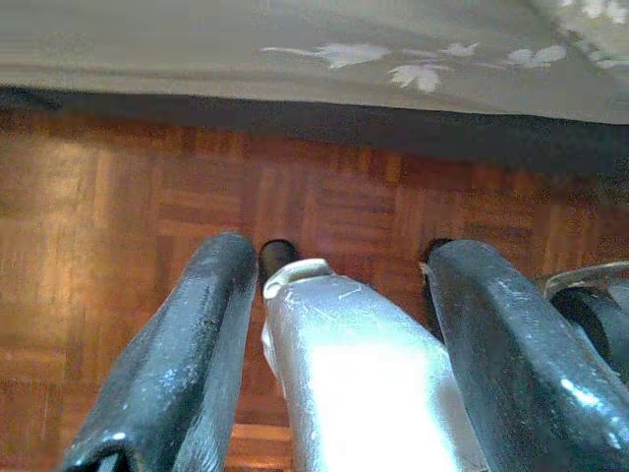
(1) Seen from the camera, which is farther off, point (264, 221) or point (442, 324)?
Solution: Point (264, 221).
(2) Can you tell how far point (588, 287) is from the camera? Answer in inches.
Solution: Around 14.6 inches.
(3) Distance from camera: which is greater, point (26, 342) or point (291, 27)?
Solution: Point (26, 342).
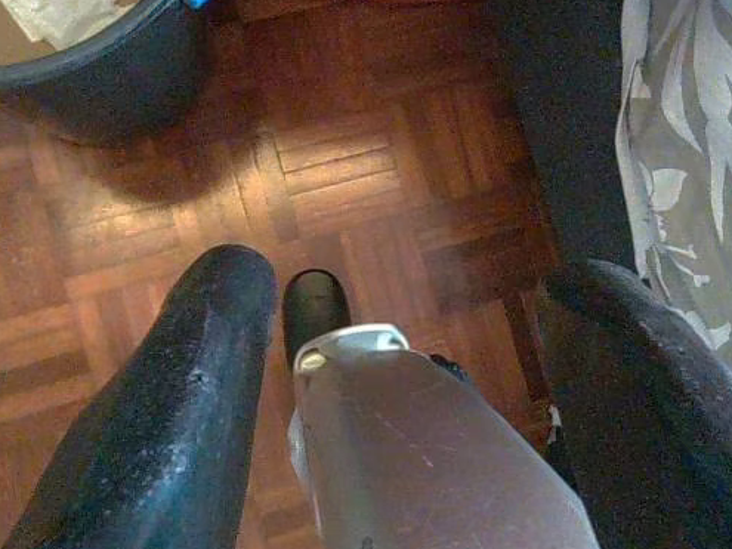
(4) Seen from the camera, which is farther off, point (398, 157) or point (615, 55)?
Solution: Point (398, 157).
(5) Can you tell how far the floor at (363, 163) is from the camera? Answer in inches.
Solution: Around 26.2 inches.
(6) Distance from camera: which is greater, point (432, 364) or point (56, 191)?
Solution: Point (56, 191).
